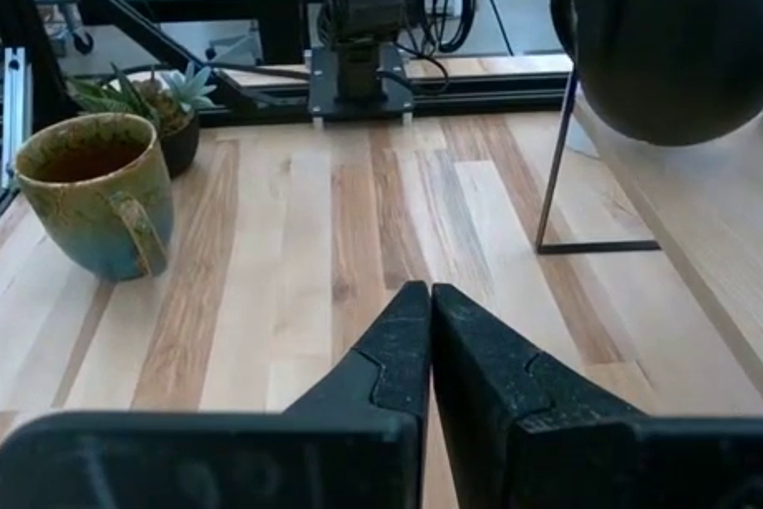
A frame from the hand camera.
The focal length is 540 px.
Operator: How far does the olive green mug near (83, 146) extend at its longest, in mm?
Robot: 142mm.
